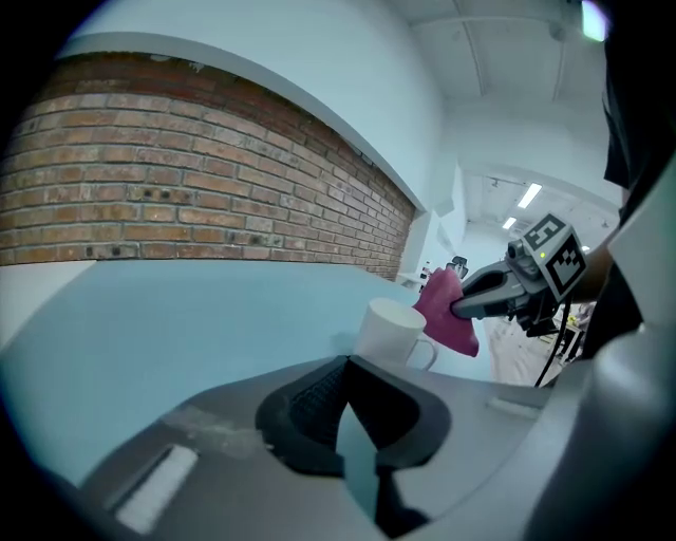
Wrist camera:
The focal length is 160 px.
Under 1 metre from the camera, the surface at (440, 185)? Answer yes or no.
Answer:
no
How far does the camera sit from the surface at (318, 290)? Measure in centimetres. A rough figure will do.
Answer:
48 centimetres
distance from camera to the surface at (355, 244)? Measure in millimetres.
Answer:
1019 millimetres
